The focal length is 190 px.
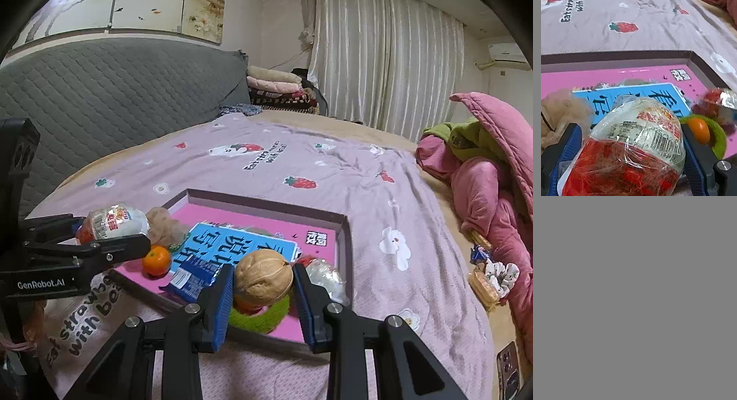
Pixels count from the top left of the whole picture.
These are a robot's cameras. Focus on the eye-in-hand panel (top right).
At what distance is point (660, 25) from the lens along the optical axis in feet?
1.66

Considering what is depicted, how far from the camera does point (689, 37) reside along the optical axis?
0.49 m

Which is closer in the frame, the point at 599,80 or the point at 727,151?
the point at 727,151

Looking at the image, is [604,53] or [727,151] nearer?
[727,151]

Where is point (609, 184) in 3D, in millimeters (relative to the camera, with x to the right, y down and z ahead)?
(-11, 35, 73)

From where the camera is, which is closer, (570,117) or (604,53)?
(570,117)

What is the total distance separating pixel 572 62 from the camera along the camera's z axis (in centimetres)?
30.0

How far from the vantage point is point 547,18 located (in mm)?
403

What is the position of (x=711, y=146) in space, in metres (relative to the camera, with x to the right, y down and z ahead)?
(0.089, 0.062, 0.224)

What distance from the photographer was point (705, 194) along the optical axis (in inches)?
2.72

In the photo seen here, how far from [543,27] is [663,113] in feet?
1.28

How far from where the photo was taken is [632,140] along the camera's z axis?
0.264 feet

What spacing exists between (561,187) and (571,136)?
0.096ft

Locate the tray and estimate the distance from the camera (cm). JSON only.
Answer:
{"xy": [608, 57], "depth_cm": 32.0}

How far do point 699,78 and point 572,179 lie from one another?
31.4 centimetres

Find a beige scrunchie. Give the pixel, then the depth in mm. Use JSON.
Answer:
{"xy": [554, 122], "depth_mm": 166}

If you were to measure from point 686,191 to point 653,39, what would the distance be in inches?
13.81

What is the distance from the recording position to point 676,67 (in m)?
0.36

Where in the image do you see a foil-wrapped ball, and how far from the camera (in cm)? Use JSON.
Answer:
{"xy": [723, 103], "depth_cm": 23.9}

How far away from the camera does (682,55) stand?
1.216 ft

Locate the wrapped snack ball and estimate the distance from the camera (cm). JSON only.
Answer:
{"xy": [630, 160], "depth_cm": 7.5}
